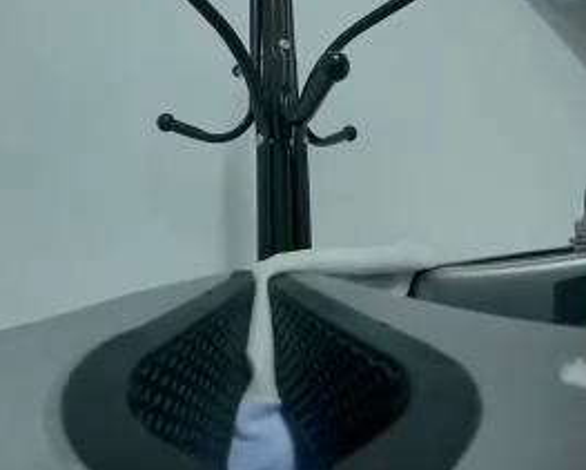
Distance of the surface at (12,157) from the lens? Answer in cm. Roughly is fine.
The camera is 59 centimeters from the surface at (12,157).
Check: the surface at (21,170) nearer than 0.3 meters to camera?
No
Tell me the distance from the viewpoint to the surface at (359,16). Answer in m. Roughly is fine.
Estimated at 0.77 meters.
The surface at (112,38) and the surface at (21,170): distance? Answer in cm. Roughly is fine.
The distance is about 37 centimeters.
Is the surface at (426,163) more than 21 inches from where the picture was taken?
Yes
